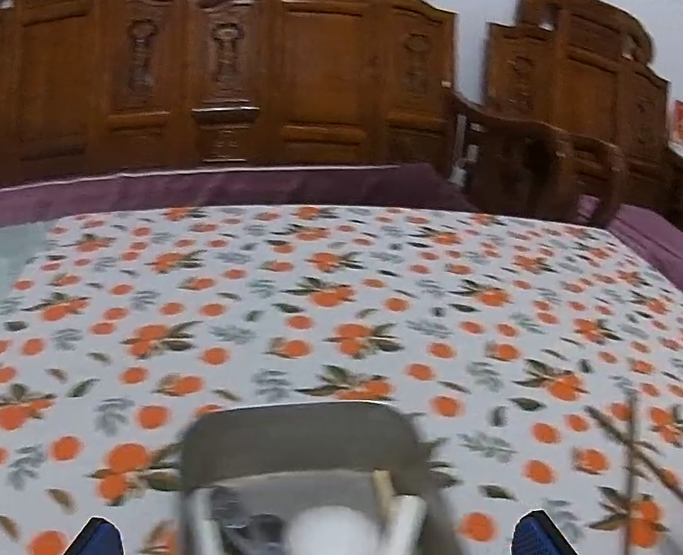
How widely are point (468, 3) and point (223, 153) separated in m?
0.814

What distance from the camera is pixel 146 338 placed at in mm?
382

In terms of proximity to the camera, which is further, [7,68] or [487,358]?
[7,68]

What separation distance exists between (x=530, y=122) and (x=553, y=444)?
73.2cm

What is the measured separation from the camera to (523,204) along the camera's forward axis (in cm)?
92.4

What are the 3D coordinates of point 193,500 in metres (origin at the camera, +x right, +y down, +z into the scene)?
(-0.078, 0.116, 0.237)

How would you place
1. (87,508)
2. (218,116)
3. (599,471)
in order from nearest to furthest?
(87,508), (599,471), (218,116)

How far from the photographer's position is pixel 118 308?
42.0 centimetres

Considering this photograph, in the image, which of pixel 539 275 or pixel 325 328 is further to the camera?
pixel 539 275

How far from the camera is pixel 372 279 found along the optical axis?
50.4 centimetres

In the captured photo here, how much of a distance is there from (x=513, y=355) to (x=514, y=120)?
2.232ft

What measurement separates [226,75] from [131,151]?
308 mm

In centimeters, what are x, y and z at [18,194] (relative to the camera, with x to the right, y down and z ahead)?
(-77.4, -24.2, 103.4)

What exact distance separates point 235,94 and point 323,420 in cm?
112.2

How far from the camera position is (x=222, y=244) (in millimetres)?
549

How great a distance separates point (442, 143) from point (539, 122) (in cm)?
48.0

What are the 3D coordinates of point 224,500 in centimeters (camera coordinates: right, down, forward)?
(-6.4, 12.0, 24.7)

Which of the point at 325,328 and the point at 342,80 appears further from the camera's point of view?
the point at 342,80

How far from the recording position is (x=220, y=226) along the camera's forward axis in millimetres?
592

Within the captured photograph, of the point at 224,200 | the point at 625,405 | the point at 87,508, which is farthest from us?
the point at 224,200

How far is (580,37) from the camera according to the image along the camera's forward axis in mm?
1301

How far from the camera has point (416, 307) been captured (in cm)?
46.5

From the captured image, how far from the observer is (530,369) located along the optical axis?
396 millimetres
